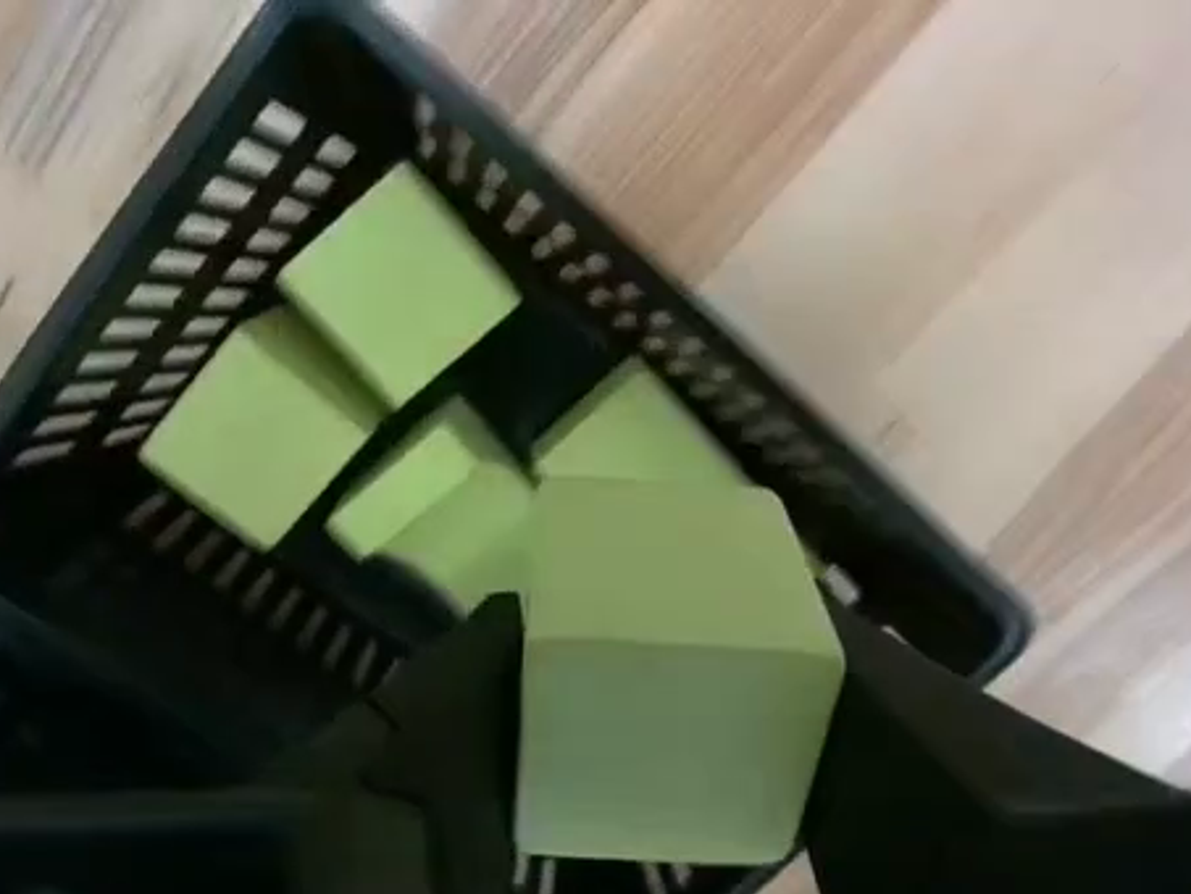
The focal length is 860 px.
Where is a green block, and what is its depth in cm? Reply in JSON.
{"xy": [684, 656], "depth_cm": 7.6}
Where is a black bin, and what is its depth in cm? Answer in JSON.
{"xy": [240, 640], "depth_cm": 16.3}
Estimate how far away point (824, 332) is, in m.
0.185
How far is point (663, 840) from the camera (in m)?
0.085
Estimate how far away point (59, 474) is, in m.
0.147
